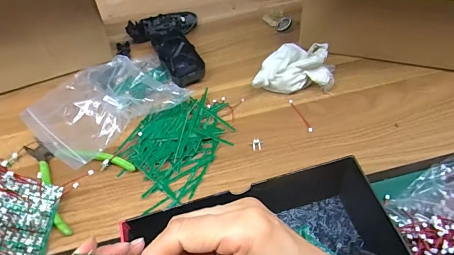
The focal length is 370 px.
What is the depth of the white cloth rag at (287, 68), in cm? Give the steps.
Opposite edges: (252, 81), (334, 81)
Real size: about 11.4 cm
Size in pixels = 334 - 252 = 82 px
Distance from the camera = focal length * real size / size in pixels = 370 * 11.4 / 82 = 51.4 cm
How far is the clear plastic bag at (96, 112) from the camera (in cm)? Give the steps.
Opposite edges: (35, 138), (158, 59)
Real size: about 19.8 cm
Size in pixels = sqrt((158 - 35)^2 + (138 - 59)^2) = 146 px
Distance from the camera = focal length * real size / size in pixels = 370 * 19.8 / 146 = 50.2 cm
